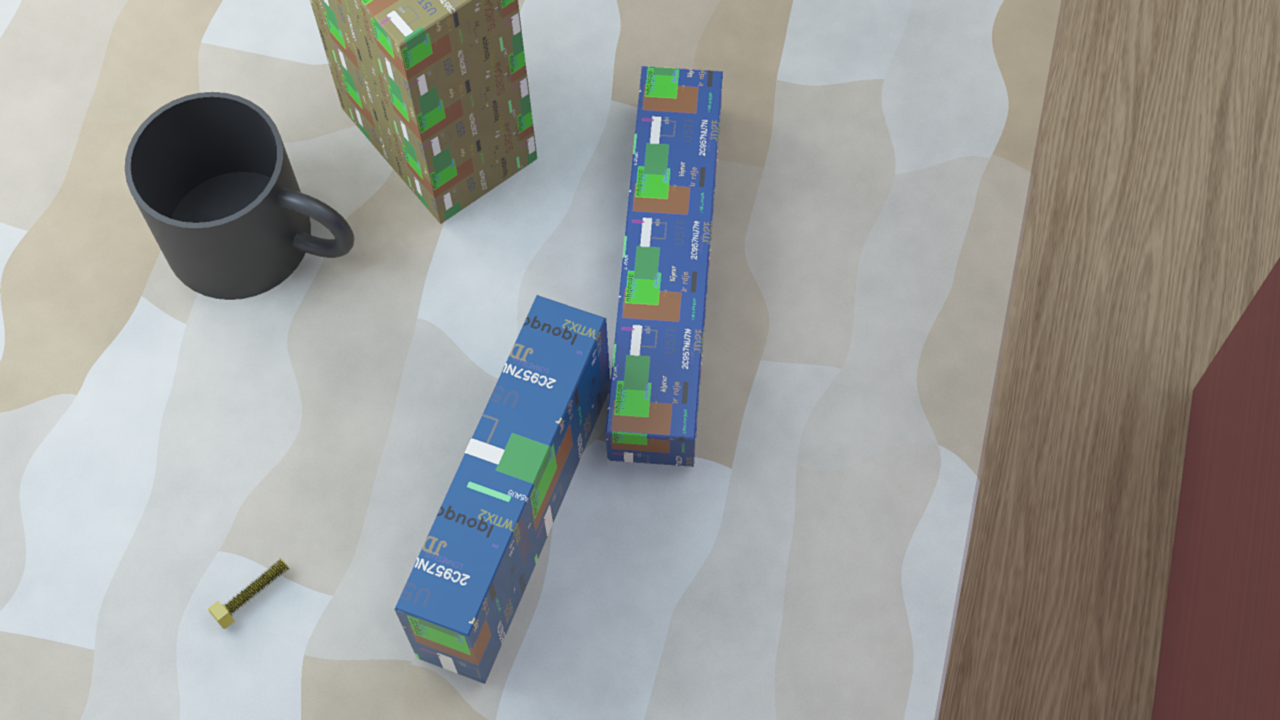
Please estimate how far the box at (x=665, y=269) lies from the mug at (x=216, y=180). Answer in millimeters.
261
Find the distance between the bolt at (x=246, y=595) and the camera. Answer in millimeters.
898
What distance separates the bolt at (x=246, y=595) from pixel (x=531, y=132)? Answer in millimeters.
289
